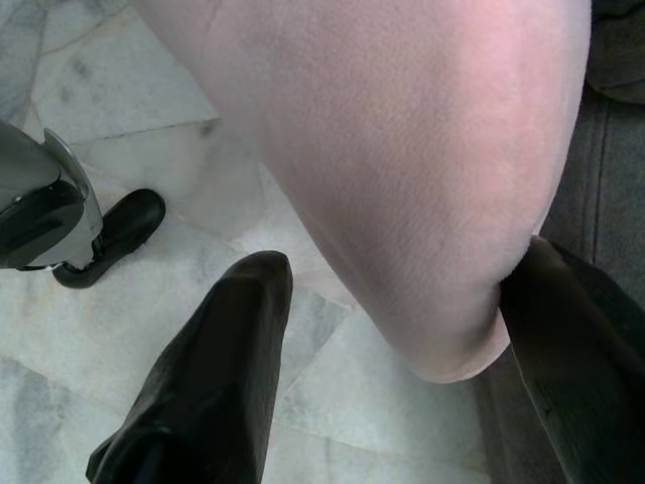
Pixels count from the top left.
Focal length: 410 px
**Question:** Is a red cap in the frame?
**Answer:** no

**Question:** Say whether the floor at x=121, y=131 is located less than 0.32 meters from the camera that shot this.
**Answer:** no

